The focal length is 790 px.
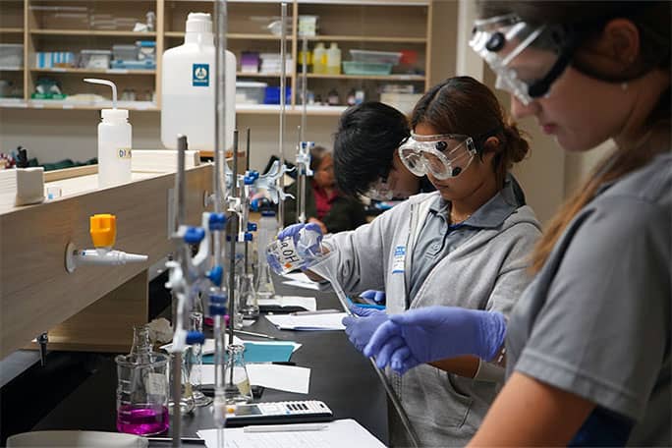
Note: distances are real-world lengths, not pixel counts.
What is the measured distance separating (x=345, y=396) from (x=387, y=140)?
1.24 meters

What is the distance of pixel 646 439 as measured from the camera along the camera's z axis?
0.93 metres

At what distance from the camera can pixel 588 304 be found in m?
0.82

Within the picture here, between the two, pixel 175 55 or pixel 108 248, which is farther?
pixel 175 55

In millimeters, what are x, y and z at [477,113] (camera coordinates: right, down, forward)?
(364, -283, 2031)

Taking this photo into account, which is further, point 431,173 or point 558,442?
point 431,173

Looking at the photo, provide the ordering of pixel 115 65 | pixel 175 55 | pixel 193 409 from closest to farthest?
1. pixel 193 409
2. pixel 175 55
3. pixel 115 65

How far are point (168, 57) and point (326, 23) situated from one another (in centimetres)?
428

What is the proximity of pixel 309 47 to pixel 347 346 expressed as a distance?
476 centimetres

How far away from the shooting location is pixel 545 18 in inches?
35.9

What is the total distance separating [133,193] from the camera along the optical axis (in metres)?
1.77

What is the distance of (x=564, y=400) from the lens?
2.80 feet

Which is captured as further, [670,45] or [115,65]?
[115,65]

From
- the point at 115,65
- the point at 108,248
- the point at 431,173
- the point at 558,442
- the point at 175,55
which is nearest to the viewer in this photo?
the point at 558,442

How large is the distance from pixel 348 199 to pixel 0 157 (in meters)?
3.60

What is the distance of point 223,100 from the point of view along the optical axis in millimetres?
1062

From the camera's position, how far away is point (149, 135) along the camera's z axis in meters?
6.94

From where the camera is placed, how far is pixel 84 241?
4.72 ft

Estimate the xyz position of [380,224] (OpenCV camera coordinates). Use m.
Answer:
(0.14, 0.00, 2.40)

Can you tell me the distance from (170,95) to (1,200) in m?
1.50

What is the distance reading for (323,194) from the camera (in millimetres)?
5984

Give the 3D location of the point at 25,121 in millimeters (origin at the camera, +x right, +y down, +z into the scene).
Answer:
(-2736, -903, 6977)

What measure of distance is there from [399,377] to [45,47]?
5619mm
